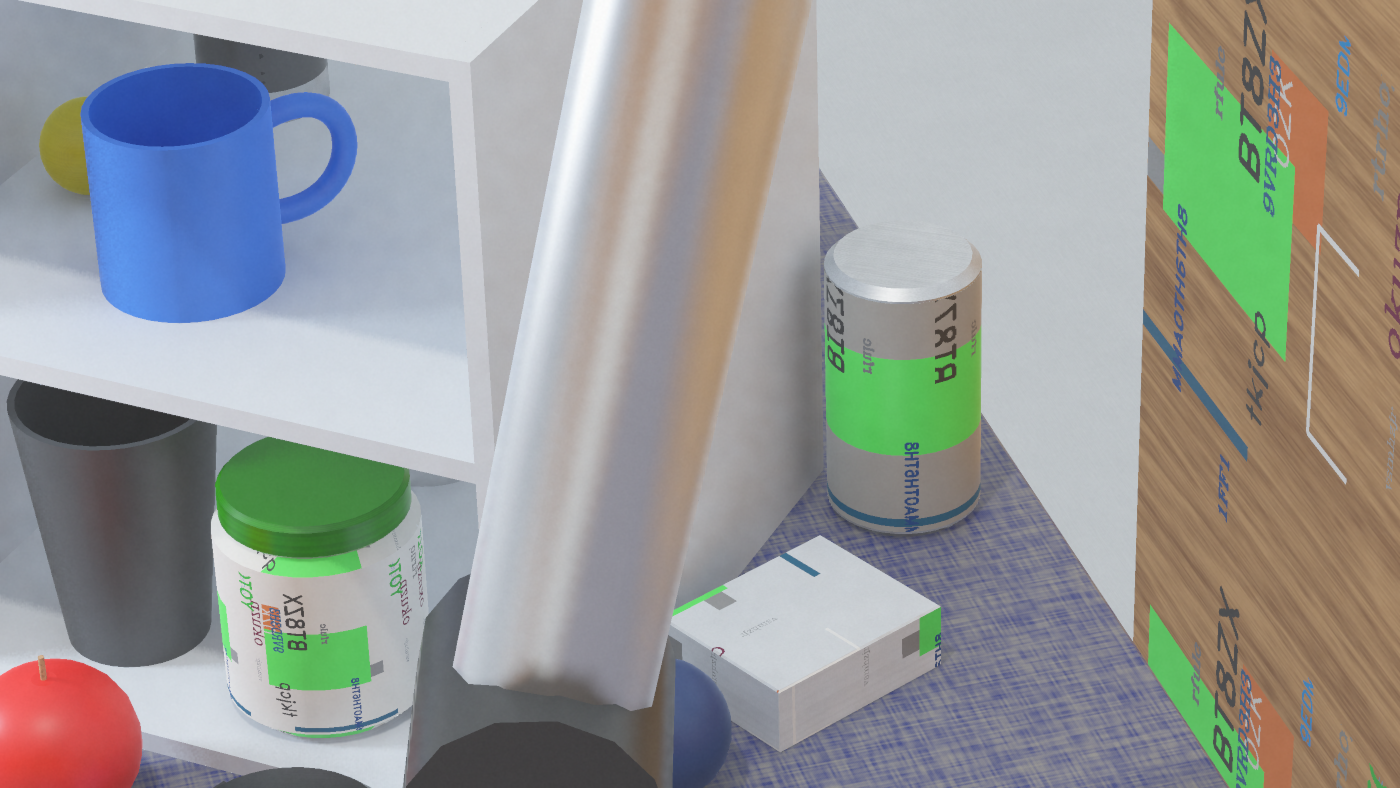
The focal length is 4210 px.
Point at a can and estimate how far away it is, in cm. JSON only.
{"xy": [903, 377], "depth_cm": 174.8}
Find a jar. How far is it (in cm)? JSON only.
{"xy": [318, 587], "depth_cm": 162.2}
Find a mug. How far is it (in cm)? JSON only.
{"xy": [197, 188], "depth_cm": 159.3}
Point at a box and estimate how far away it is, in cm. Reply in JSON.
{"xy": [807, 640], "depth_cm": 167.7}
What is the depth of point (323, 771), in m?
1.603
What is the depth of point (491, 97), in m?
1.461
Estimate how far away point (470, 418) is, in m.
1.556
